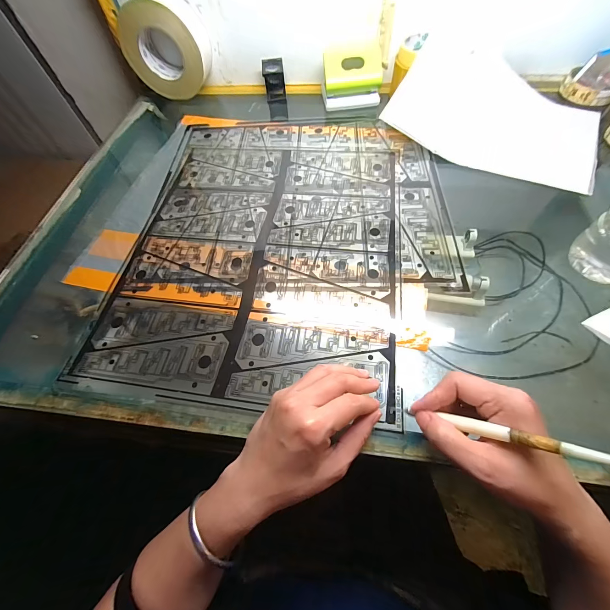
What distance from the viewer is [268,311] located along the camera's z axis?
31.6 centimetres

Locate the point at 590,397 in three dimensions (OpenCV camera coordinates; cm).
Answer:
(41.5, 13.5, 40.9)

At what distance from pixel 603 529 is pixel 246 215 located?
440 millimetres

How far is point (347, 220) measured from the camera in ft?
1.232

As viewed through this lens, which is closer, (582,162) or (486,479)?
(486,479)

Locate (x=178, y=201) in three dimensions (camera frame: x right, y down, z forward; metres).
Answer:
(-0.188, -0.154, 0.417)

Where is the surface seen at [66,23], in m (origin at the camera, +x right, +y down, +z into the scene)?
(-0.503, -0.593, 0.591)

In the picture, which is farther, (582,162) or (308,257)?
(582,162)

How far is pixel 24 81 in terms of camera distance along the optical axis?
77.5 cm

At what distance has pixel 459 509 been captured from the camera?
87.5cm

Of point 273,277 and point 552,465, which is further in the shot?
point 273,277

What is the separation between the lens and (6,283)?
0.367m

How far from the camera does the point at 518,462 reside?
0.607ft

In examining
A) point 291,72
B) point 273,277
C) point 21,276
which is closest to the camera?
point 273,277

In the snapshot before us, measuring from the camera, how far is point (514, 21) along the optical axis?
528mm

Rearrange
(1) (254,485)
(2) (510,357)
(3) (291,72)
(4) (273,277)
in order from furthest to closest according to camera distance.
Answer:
(3) (291,72) > (2) (510,357) > (4) (273,277) > (1) (254,485)

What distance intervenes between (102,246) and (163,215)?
9.0 cm

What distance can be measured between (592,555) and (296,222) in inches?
15.26

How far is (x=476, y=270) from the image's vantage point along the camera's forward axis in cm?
52.9

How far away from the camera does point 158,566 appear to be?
0.222 meters

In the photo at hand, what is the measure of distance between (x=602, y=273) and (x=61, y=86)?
112.8cm

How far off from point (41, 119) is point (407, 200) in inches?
44.44

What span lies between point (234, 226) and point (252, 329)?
6.28 inches
